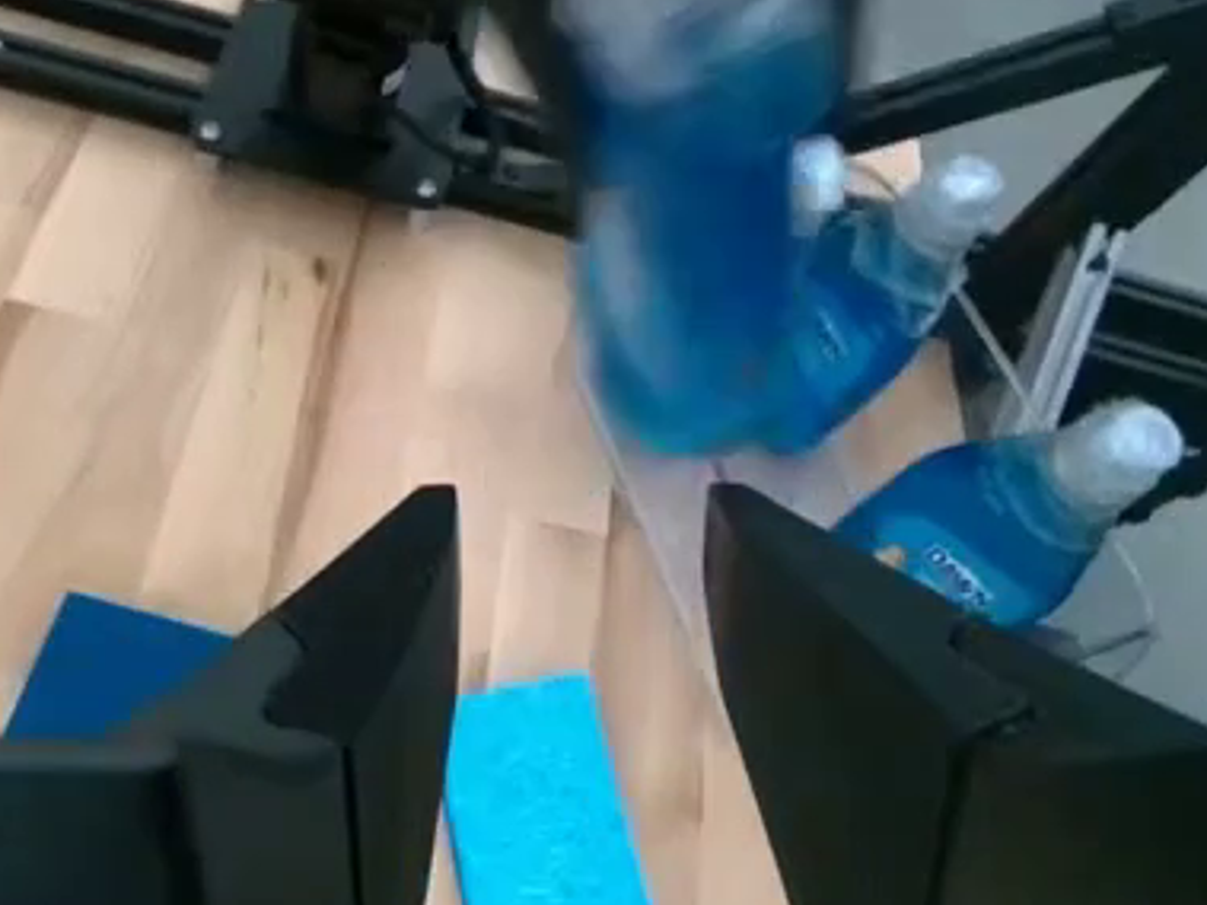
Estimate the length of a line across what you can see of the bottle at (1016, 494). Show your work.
True size ≈ 5.7 cm
Opposite edges: (978, 444), (1078, 576)
Apparent size = sqrt((1078 - 978)^2 + (576 - 444)^2) = 166 px
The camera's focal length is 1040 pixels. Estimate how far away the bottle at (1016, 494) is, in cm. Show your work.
Distance from the camera = focal length * true size / apparent size = 1040 * 5.7 / 166 = 35.7 cm
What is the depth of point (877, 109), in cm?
45.6
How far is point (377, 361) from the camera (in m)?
0.47
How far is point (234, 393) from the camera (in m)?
0.45
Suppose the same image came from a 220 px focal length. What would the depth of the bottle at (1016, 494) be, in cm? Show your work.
Distance from the camera = focal length * true size / apparent size = 220 * 5.7 / 166 = 7.6 cm
